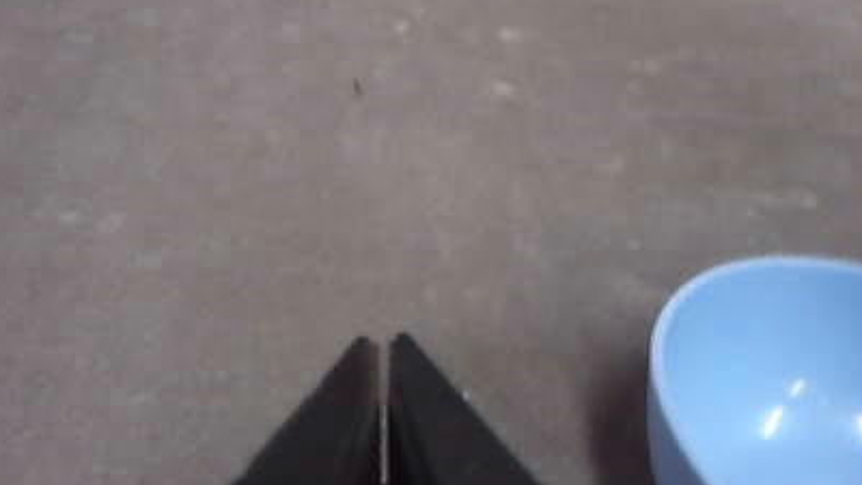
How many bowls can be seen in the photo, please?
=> One bowl
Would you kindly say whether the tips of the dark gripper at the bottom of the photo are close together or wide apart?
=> The gripper tips are close together.
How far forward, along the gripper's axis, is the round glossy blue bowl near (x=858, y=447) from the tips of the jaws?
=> 13.8 cm.
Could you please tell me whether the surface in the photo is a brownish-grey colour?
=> Yes, the surface is a brownish-grey colour.
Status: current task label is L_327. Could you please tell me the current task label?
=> The current task label is L_327.
